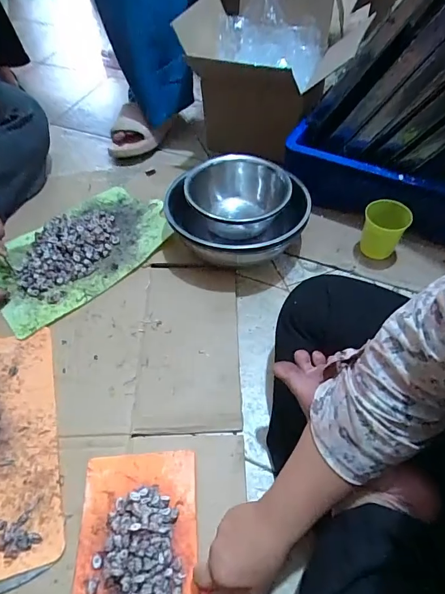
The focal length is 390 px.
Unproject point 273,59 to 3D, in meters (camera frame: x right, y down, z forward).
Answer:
(0.118, -0.544, 0.894)

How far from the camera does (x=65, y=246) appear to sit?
0.746 metres

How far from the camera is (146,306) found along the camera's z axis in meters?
0.690

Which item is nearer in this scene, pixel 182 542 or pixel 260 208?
pixel 182 542

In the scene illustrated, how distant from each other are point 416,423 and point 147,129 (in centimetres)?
86.7

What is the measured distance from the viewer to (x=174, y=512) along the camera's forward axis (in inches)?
18.94

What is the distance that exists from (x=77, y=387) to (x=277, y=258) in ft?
1.366

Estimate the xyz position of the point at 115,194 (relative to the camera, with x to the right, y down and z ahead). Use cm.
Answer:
(-23.8, -22.8, 87.0)

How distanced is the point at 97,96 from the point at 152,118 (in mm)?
234

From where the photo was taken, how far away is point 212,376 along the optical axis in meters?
0.592

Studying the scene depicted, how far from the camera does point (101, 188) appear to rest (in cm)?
93.7

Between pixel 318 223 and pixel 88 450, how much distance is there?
579mm

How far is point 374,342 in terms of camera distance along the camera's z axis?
1.188 feet

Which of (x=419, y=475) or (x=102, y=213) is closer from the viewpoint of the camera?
(x=419, y=475)

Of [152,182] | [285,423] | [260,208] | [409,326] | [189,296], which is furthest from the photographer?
[152,182]

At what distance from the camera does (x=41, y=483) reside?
0.518 meters

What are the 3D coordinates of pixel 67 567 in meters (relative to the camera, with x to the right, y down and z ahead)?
(-0.186, 0.324, 0.468)

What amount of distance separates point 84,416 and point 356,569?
1.316 feet

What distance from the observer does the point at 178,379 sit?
59.6cm

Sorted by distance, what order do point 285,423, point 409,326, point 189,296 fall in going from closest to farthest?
point 409,326 → point 285,423 → point 189,296

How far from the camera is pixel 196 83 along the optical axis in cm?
112.2

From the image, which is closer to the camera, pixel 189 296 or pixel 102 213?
pixel 189 296

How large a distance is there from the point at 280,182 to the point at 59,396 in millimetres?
535
